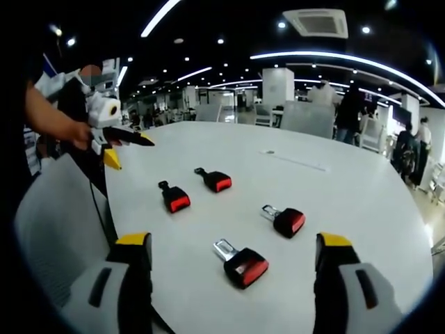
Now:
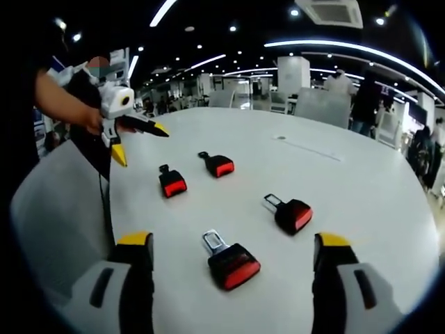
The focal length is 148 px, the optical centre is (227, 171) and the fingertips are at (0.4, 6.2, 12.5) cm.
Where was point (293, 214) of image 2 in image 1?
[289, 220]
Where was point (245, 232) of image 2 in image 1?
[249, 239]
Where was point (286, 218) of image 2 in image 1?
[283, 225]
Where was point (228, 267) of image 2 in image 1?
[242, 267]
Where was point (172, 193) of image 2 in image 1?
[177, 208]
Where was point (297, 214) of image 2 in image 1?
[293, 220]
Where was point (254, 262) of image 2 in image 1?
[264, 261]
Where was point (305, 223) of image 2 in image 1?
[300, 228]
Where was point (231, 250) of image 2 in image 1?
[242, 253]
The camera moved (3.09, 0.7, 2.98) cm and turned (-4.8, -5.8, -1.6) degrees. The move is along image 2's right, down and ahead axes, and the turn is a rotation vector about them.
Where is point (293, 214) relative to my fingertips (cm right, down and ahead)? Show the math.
Same point in image 1: (289, 220)
Lens distortion: too large to triangulate
Depth by eye ≈ 19.0 cm
Right of the camera ≈ 9.4 cm
Down from the camera ≈ 6.2 cm
Offset = (right, down, depth) − fingertips = (9.4, 6.2, 19.0) − (0.4, 6.2, 12.5) = (9.0, 0.0, 6.5) cm
Between the fingers? no
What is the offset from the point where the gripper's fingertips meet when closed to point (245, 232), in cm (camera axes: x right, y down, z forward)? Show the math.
Same point in image 1: (249, 239)
Lens distortion: small
With the camera's turn undone = (249, 239) rotated by (4.8, 5.8, 1.6) degrees = (262, 226)
Shift in x = 262 − 245 = 17 px
Pixels from centre = 262 − 227 = 35 px
Depth = (focal length × move right − pixels from centre × move ahead) / shift = (148 × 3.09 − 35 × 2.98) / 17 = (457.32 − 104.3) / 17 = 353.02 / 17 = 20.8 cm
Right of the camera ≈ 2.7 cm
Down from the camera ≈ 9.3 cm
Offset = (right, down, depth) − fingertips = (2.7, 9.3, 20.8) − (0.4, 6.2, 12.5) = (2.3, 3.1, 8.3) cm
Between the fingers? no
